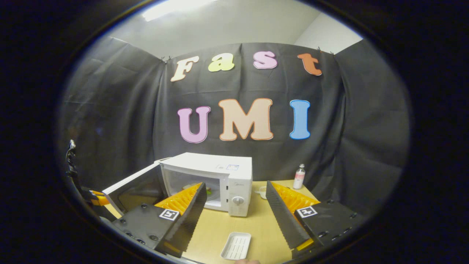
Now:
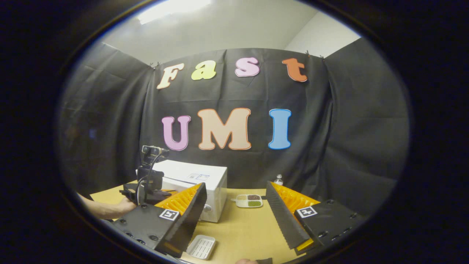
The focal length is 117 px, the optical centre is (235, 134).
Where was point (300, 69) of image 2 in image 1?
[315, 63]
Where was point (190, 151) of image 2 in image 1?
[210, 143]
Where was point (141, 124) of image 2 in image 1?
[154, 117]
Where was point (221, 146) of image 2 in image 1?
[243, 136]
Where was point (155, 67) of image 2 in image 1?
[166, 61]
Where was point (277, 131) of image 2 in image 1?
[298, 121]
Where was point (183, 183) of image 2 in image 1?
[212, 174]
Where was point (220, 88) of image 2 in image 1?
[239, 80]
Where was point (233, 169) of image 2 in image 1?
[256, 160]
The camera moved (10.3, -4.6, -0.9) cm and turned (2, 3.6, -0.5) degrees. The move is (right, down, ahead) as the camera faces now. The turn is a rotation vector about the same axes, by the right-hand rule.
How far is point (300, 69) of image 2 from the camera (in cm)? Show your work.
Same point in image 1: (315, 63)
Lens distortion: too large to triangulate
Depth: about 75.2 cm
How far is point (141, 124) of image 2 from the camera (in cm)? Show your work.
Same point in image 1: (154, 117)
Lens distortion: too large to triangulate
Depth: about 86.7 cm
